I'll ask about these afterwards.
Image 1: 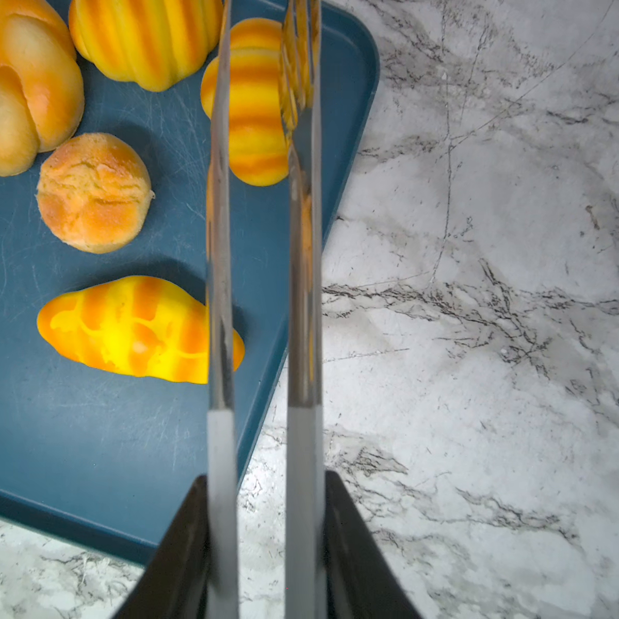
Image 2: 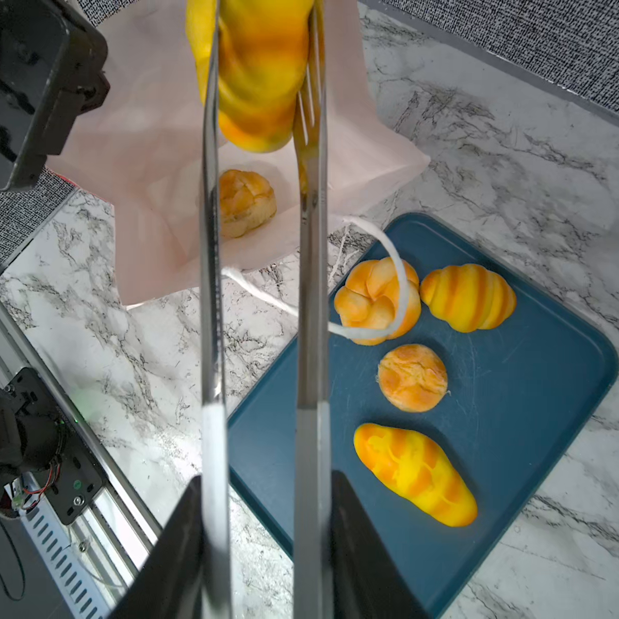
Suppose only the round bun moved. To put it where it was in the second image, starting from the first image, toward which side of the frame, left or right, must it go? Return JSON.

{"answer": "right"}

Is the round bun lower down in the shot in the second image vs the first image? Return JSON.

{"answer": "yes"}

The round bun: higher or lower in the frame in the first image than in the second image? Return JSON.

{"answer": "higher"}

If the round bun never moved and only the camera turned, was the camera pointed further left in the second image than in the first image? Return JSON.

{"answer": "yes"}

